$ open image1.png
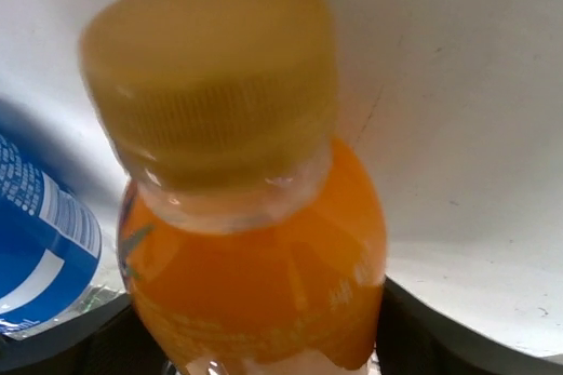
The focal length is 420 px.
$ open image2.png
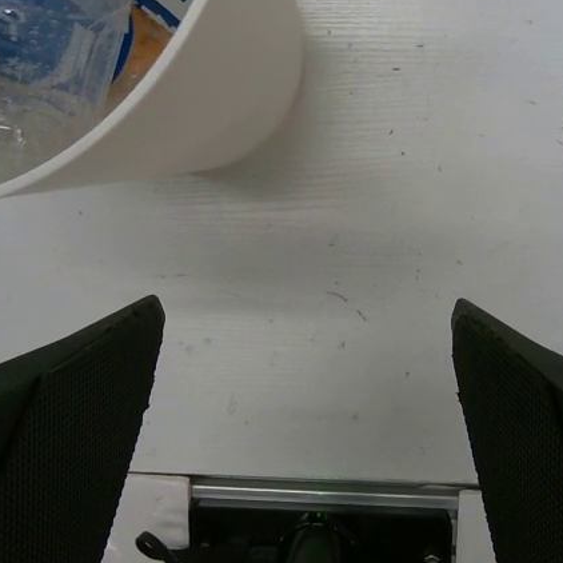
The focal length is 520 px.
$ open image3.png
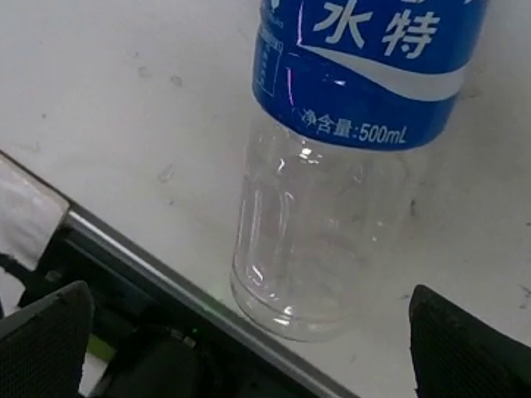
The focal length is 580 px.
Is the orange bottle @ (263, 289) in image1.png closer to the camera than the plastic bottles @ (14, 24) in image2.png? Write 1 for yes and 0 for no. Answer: 1
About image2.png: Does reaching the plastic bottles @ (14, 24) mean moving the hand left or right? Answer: Left.
